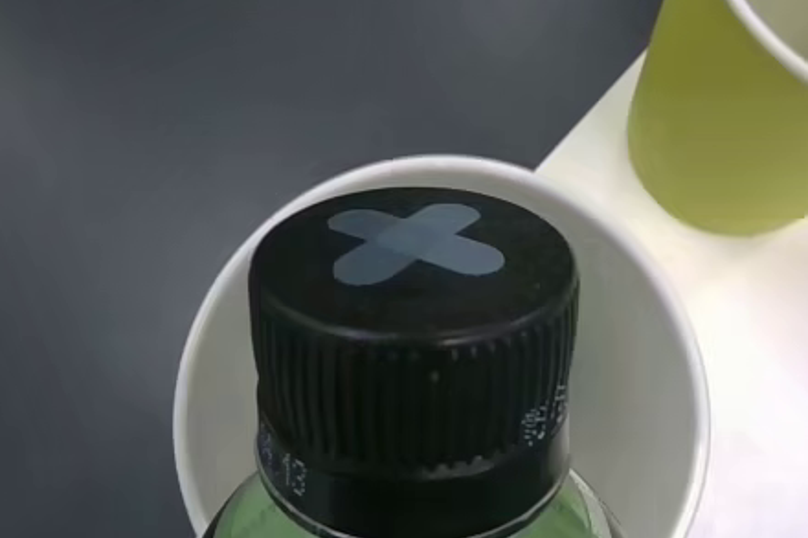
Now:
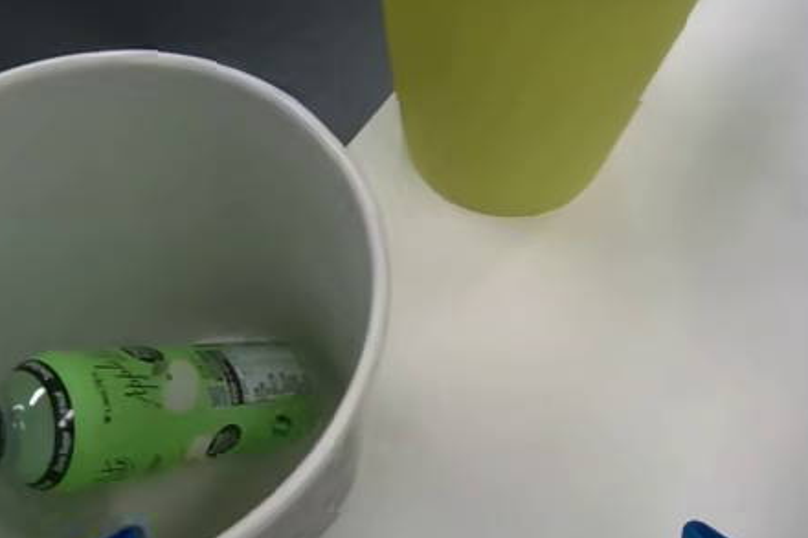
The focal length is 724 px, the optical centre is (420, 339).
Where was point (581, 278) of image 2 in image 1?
[784, 310]
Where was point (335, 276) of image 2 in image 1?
[606, 357]
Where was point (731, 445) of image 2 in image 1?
out of view
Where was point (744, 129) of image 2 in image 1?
out of view
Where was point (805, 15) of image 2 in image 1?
out of view
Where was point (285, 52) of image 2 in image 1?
out of view
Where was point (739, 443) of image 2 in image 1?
out of view
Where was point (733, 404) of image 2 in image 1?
out of view
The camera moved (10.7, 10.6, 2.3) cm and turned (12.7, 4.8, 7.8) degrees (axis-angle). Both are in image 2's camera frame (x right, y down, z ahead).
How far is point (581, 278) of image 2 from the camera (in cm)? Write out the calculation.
Same point in image 1: (784, 310)
Lens distortion: small
Without the rotation = (784, 310) rotated by (-12.7, -4.8, -7.8) degrees = (717, 425)
Disparity in y = 425 - 278 = 147 px
Pixels from centre = 425 - 339 = 86 px
Depth = (focal length · move down - pixels from centre · move ahead) / disparity = (724 · 10.6 - 86 · 2.3) / 147 = (7674.4 - 197.8) / 147 = 7476.6 / 147 = 50.9 cm
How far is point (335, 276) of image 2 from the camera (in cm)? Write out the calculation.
Same point in image 1: (606, 357)
Lens distortion: small
Without the rotation = (606, 357) rotated by (-12.7, -4.8, -7.8) degrees = (558, 497)
Disparity in x = 558 - 335 = 223 px
Pixels from centre = 558 - 420 = 138 px
Depth = (focal length · move right - pixels from centre · move ahead) / disparity = (724 · 10.7 - 138 · 2.3) / 223 = (7746.8 - 317.4) / 223 = 7429.4 / 223 = 33.3 cm
